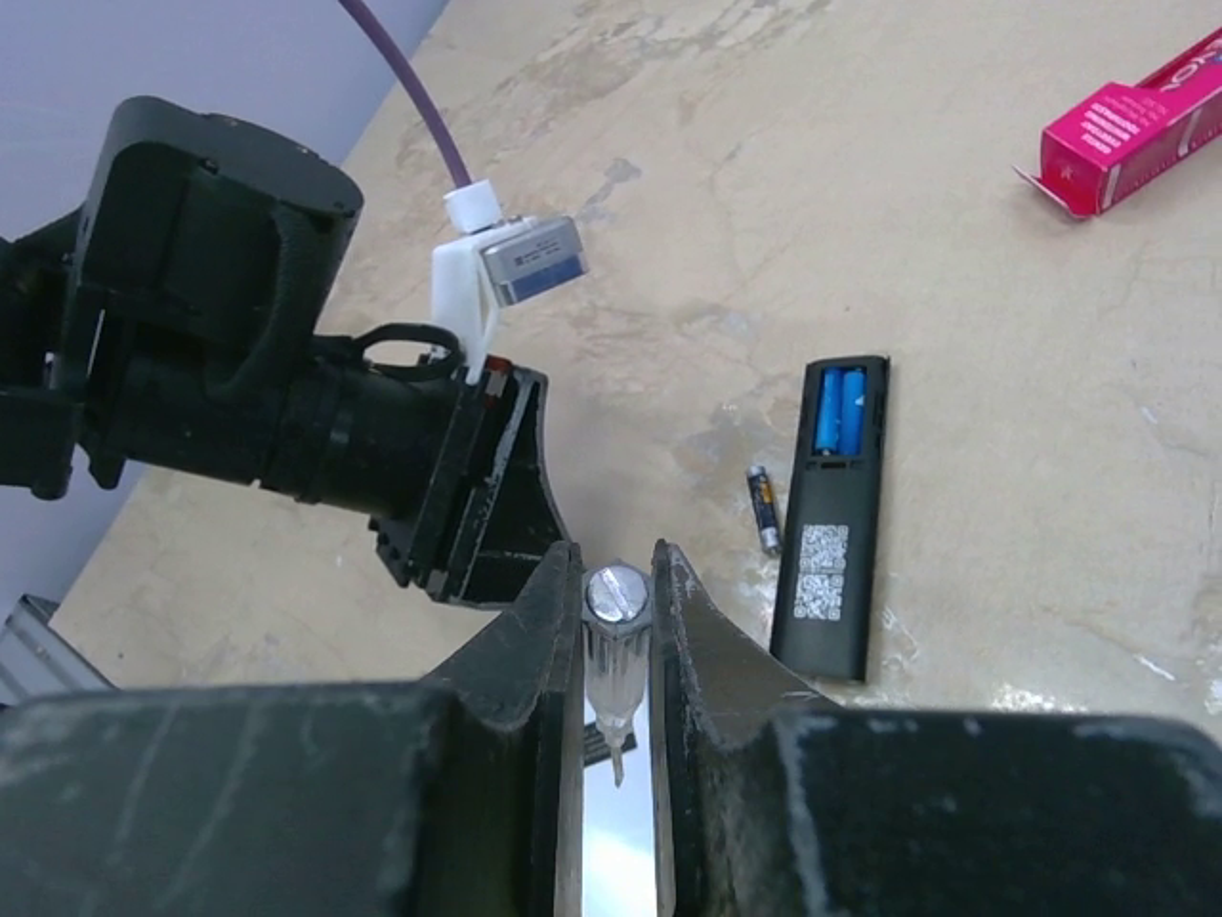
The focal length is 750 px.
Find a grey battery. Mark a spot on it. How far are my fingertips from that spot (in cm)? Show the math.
Where the fingertips would meet: at (619, 560), depth ≈ 14.9 cm
Grey battery: at (757, 476), depth ≈ 35.0 cm
Forward = object depth - fingertip depth = 35.0 - 14.9 = 20.1 cm
Right of the fingertips ≈ 6.2 cm
Down from the fingertips ≈ -1.5 cm
Straight-line distance = √(forward² + right² + down²) = √(20.1² + 6.2² + (-1.5)²) = 21.1 cm
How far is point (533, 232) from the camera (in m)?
0.28
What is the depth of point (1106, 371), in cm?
30.6
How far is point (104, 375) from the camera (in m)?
0.23
